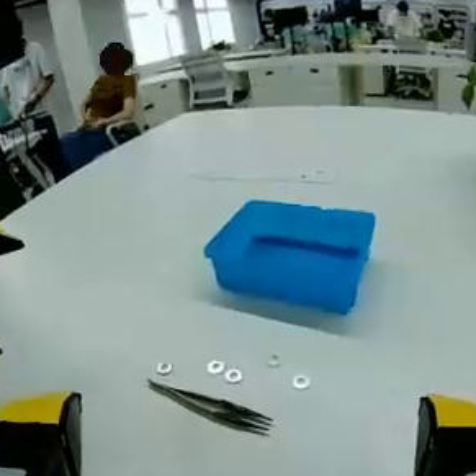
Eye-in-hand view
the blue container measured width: 17.5 cm
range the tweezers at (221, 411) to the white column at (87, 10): 474.7 cm
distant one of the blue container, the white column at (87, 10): the white column
